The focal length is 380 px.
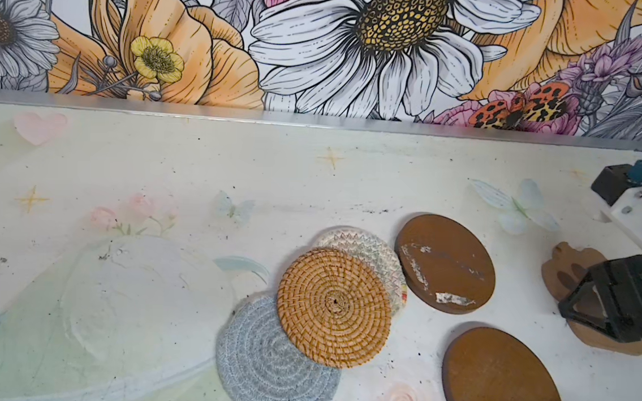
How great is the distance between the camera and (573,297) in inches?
16.77

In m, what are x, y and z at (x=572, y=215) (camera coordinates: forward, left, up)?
(0.549, -0.328, -0.020)

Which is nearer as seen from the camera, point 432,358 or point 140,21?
point 432,358

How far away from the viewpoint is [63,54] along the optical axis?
0.415 meters

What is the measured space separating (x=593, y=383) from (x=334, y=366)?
0.272 metres

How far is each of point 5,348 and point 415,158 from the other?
48.0 cm

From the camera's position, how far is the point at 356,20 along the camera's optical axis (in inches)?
18.01

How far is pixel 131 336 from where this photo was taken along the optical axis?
297 mm

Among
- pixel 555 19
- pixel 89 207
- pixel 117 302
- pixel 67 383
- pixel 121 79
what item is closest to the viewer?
pixel 67 383

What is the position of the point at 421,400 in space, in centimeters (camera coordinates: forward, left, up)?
(34.5, -8.7, -16.6)

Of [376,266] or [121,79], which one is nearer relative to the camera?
[376,266]

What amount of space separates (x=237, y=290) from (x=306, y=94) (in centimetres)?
28.3

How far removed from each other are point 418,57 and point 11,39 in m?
0.482

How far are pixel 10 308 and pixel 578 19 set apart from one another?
0.683 m

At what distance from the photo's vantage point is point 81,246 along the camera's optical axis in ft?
1.077

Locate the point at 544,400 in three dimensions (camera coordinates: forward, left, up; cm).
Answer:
(36.8, -20.1, -17.1)

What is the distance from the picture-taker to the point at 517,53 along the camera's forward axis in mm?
543

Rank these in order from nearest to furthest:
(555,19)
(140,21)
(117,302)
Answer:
1. (117,302)
2. (140,21)
3. (555,19)

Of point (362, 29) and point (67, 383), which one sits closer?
point (67, 383)

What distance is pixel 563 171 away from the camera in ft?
1.984

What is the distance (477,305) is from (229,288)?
25.3 cm

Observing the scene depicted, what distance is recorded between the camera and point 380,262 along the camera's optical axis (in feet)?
1.340

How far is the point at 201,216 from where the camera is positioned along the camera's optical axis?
1.261 ft
